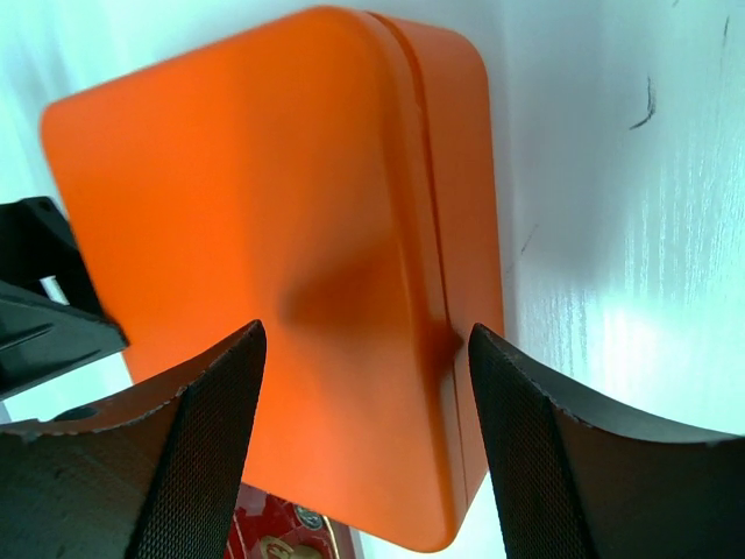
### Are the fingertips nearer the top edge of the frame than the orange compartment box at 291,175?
No.

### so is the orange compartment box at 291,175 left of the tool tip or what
Yes

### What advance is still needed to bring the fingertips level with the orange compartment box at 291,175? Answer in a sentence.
Projected onto the approach axis, the distance from the fingertips to the orange compartment box at 291,175 comes to 1.0 in.

